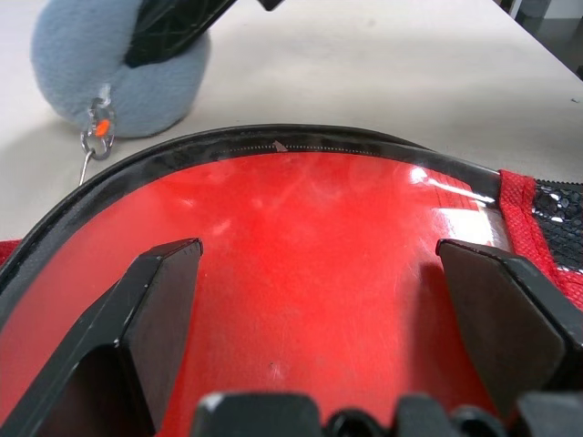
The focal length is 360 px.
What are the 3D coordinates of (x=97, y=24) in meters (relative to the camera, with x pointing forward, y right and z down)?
(0.146, -0.080, -0.081)

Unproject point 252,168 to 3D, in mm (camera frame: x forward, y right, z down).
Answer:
(146, -16, -21)

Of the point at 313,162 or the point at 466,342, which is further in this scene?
the point at 313,162

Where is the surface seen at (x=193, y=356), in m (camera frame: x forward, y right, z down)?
(0.094, -0.026, 0.035)

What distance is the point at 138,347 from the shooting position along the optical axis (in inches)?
2.45

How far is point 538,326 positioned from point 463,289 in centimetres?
2.7

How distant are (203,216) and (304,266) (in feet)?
0.135

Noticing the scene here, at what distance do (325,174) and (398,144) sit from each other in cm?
3.4

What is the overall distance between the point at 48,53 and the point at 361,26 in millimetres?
269

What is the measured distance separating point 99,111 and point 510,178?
17.6 centimetres

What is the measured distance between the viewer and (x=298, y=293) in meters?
0.108

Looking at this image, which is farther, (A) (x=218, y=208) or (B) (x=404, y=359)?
(A) (x=218, y=208)

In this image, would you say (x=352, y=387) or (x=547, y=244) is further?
(x=547, y=244)

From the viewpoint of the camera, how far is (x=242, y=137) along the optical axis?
150mm

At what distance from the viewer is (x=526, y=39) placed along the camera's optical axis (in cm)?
31.0

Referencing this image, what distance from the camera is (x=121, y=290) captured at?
68 millimetres

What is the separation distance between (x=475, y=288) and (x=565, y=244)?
0.065 metres

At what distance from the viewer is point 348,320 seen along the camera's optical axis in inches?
4.02

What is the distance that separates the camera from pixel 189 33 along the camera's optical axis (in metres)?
0.161

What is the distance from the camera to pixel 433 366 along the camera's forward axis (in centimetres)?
9.1

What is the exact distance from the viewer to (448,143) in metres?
0.193
